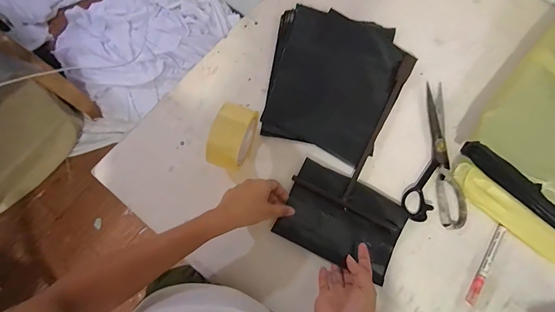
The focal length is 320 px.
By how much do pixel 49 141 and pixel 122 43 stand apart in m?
0.504

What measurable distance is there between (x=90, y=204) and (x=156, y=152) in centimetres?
104.0

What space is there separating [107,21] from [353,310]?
1490mm

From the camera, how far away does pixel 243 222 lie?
0.445 meters

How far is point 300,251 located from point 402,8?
0.499 meters

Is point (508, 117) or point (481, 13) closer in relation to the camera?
point (508, 117)

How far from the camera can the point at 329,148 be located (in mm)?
554

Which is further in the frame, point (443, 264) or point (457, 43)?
point (457, 43)

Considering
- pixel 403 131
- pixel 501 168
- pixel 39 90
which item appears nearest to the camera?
pixel 501 168

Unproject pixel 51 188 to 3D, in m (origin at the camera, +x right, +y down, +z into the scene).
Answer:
(-0.980, 0.139, 1.387)

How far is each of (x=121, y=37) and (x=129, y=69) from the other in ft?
0.496

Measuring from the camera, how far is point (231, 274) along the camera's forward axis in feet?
1.640

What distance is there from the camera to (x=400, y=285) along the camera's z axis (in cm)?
49.7

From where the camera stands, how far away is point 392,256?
0.511m

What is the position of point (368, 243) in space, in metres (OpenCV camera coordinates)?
(0.141, 0.136, 0.501)

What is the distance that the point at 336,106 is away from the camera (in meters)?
0.575

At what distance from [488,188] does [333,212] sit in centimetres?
25.1

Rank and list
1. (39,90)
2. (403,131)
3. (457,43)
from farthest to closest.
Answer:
(39,90)
(457,43)
(403,131)

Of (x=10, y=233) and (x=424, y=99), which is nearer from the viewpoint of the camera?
(x=424, y=99)

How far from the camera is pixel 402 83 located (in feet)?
1.874

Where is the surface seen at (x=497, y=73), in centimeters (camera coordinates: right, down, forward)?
(40.5, -15.2, 59.1)

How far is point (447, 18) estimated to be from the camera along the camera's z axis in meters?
0.627

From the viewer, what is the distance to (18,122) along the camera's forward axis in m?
1.341
